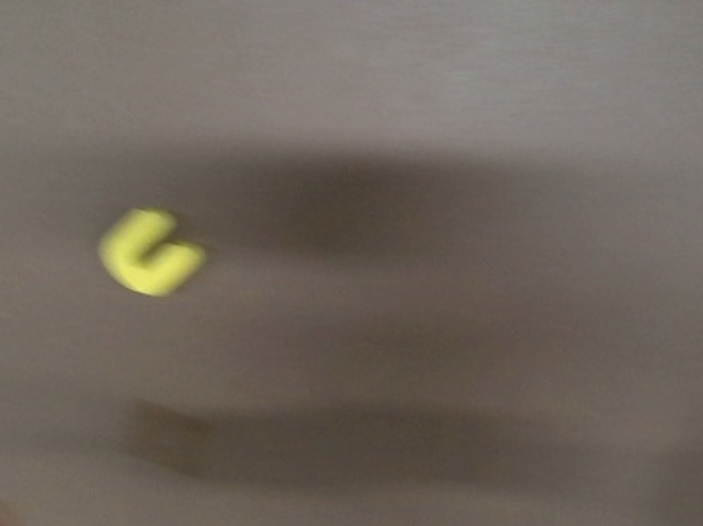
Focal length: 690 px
- distance camera to the point at (552, 77): 8 in
- the point at (552, 77) ↔ the point at (426, 333) distance: 4 in
- camera depth of the point at (283, 132): 9 in
- measured distance the point at (13, 377) to the point at (586, 372): 8 in
- lens-to-point at (426, 333) distance: 9 in
- straight-line distance the point at (499, 196) to the point at (91, 155): 5 in
- distance camera to the point at (91, 155): 9 in
